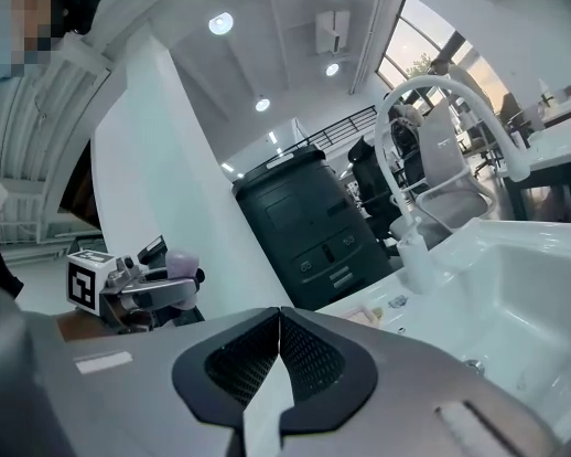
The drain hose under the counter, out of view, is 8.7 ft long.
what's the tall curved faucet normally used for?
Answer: It delivers water into the sink for washing or rinsing.
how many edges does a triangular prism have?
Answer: A triangular prism has nine edges.
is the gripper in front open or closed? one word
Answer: Closed
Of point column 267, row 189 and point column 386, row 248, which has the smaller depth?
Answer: Point column 267, row 189, it seems.
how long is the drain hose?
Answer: 8.7 ft
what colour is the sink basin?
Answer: White
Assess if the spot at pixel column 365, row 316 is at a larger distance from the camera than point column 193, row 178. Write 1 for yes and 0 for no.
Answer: 0
